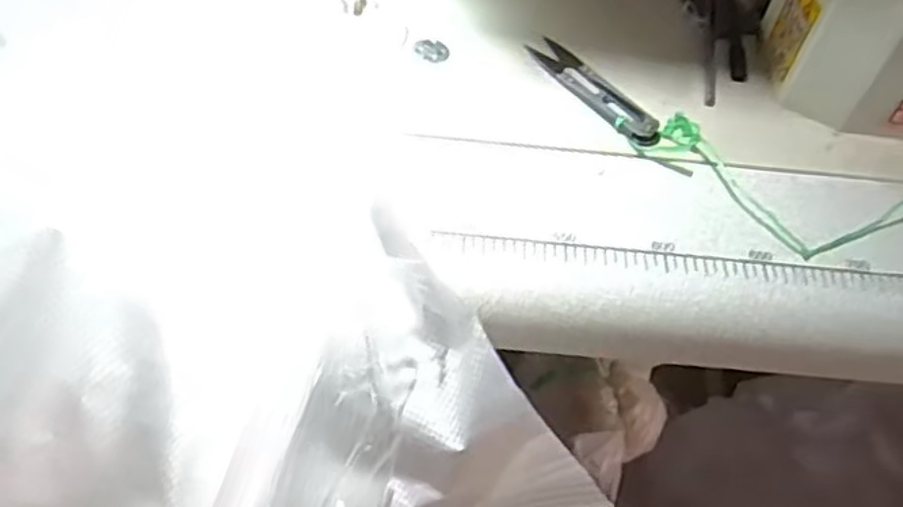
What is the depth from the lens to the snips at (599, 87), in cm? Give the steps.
Edge pixels: (527, 45), (653, 145)
Actual size across the line of sight ≈ 9.3 cm
Apparent size = √((653 − 527)² + (145 − 45)²) = 161 px
Focal length ≈ 800 px
Distance from the camera = focal length × actual size / apparent size = 800 × 9.3 / 161 = 46.2 cm
